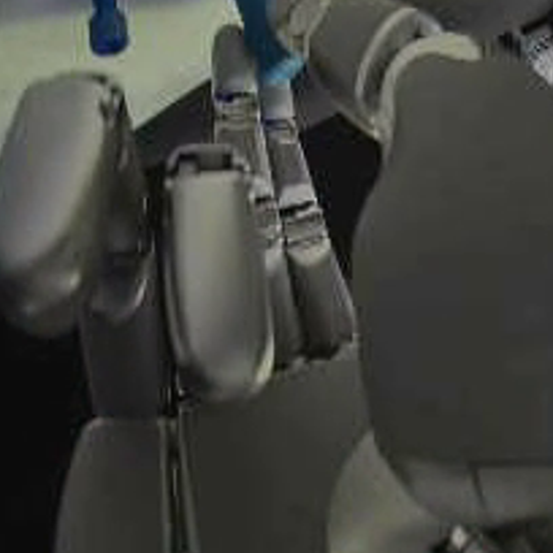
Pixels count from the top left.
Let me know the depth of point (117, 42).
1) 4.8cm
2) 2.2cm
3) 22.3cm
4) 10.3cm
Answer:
4
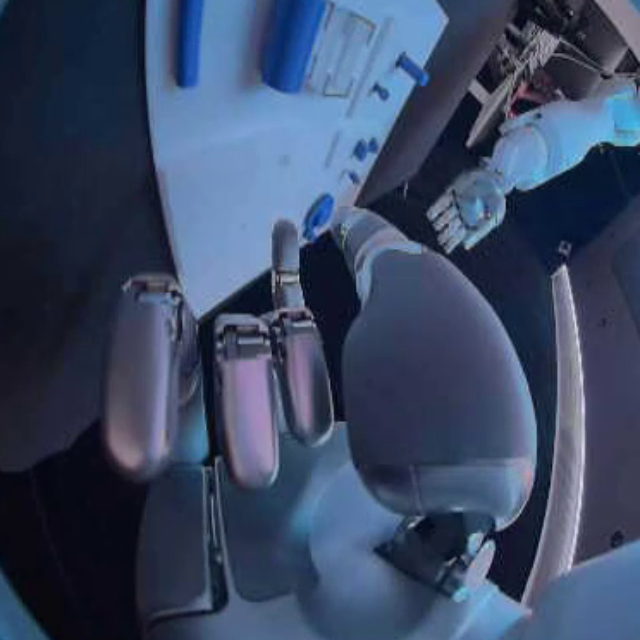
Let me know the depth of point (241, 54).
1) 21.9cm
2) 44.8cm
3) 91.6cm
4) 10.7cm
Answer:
4
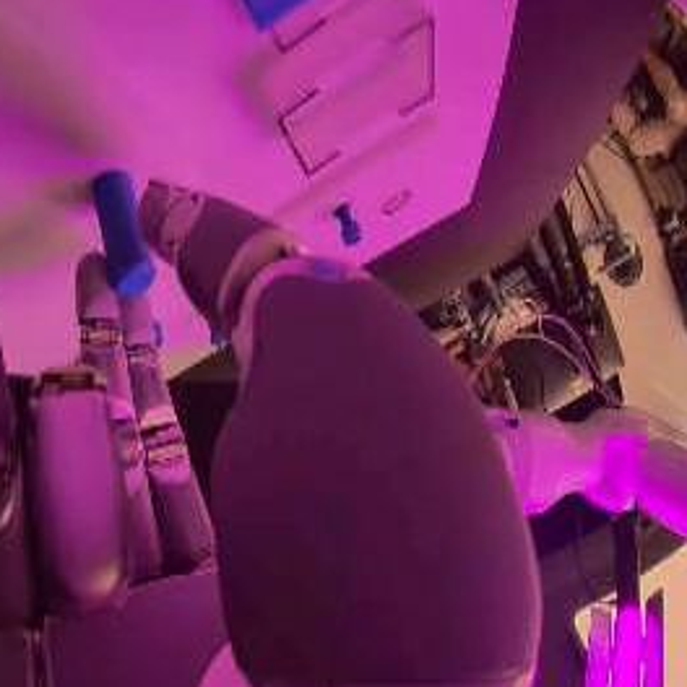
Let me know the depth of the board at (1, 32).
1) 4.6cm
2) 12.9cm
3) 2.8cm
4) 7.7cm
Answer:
1
